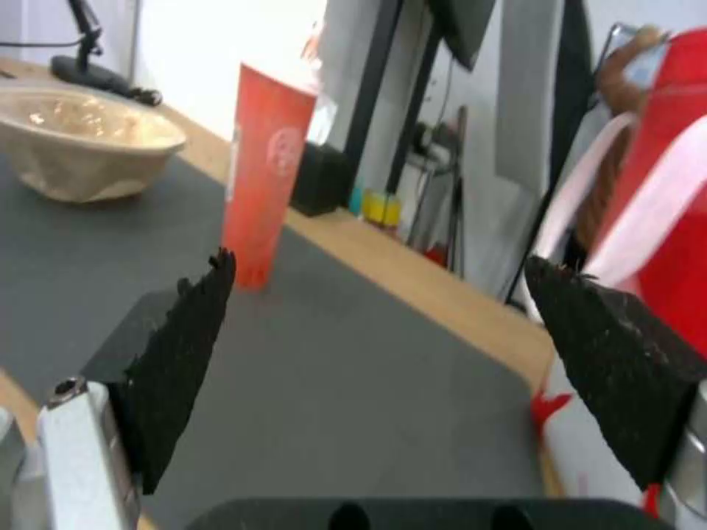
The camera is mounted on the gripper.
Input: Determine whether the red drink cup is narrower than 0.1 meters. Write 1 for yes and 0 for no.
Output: 1
